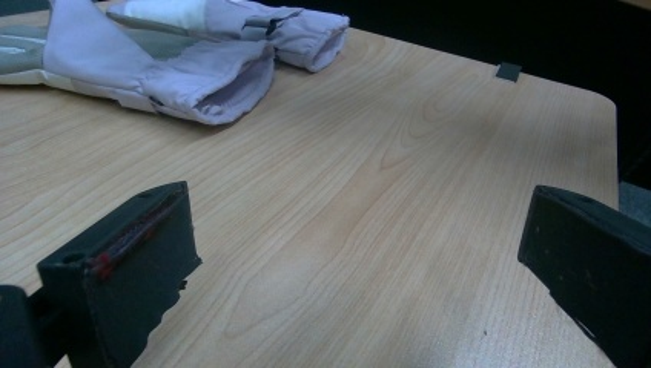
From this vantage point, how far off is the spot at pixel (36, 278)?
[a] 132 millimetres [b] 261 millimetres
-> [a] 132 millimetres
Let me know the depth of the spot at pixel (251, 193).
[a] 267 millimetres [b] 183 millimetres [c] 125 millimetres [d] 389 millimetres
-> [b] 183 millimetres
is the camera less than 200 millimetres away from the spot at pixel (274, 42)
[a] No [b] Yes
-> [a] No
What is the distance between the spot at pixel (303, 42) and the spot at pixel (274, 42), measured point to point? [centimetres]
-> 2.8 centimetres
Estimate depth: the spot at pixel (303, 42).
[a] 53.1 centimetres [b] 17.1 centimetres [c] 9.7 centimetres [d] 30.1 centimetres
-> [d] 30.1 centimetres
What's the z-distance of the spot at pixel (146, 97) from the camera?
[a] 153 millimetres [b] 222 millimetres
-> [b] 222 millimetres
